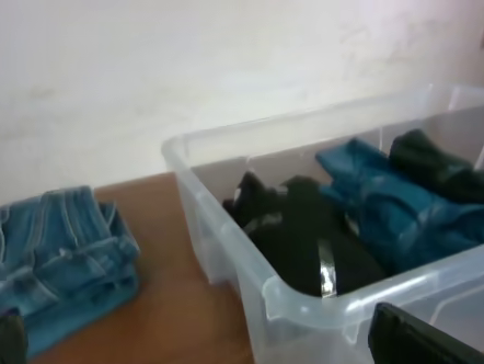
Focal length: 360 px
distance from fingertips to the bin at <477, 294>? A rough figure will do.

Measured from the fingertips, the bin at <477, 294> is 8 in away.

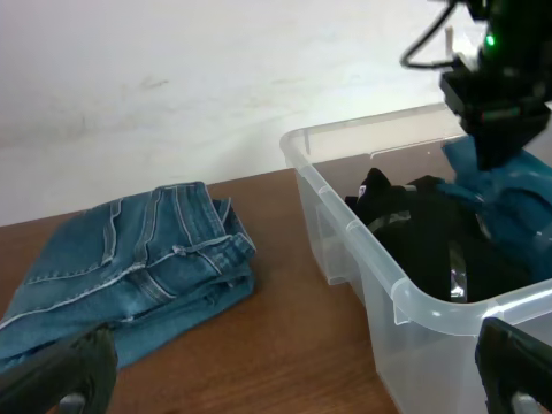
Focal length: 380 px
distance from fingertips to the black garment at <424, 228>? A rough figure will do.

Measured from the fingertips, the black garment at <424, 228> is 10 in away.

